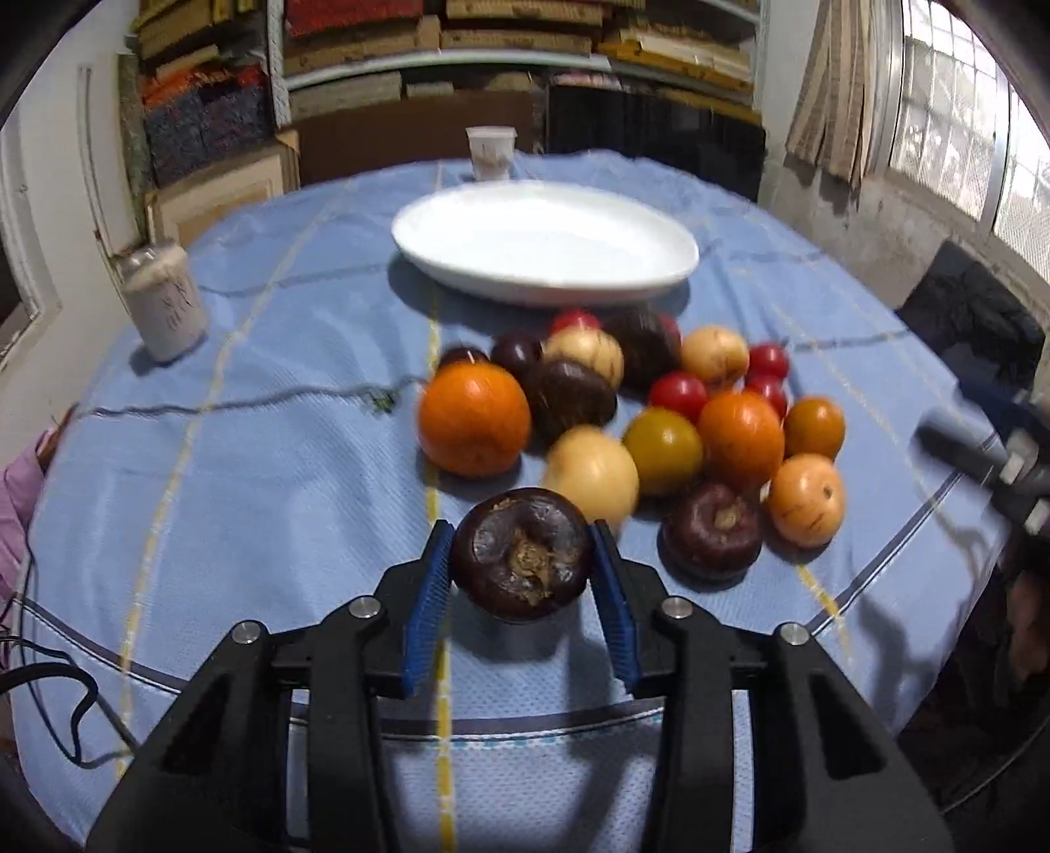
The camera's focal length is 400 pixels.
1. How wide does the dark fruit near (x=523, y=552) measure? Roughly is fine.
roughly 4 cm
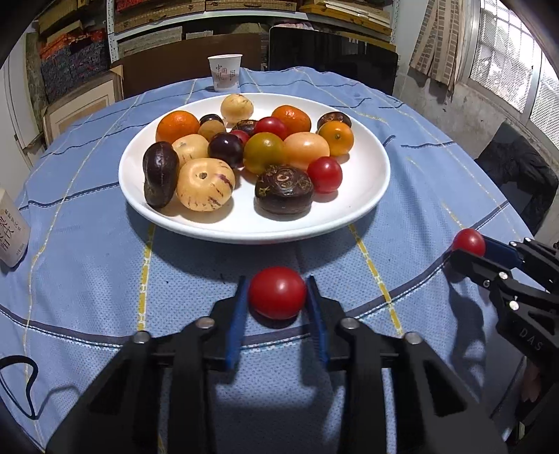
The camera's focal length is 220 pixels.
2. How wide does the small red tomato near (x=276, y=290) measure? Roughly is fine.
roughly 3 cm
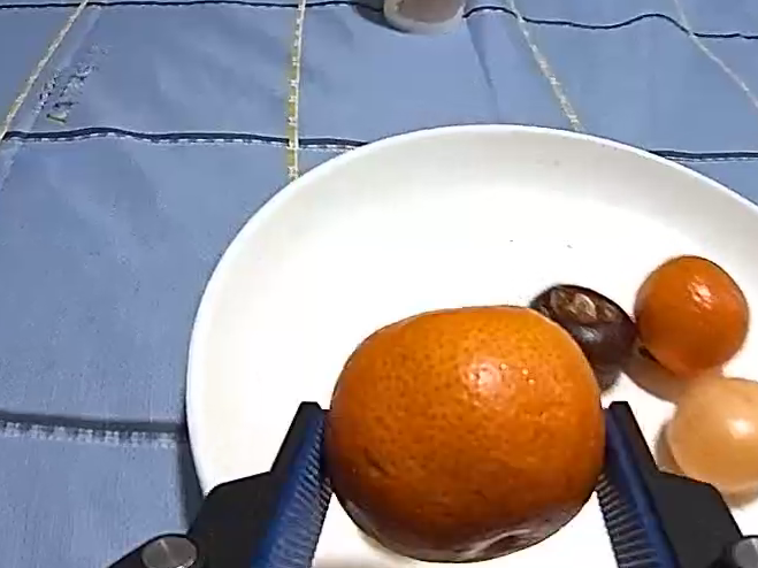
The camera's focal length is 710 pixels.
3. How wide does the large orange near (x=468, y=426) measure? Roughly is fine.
roughly 4 cm
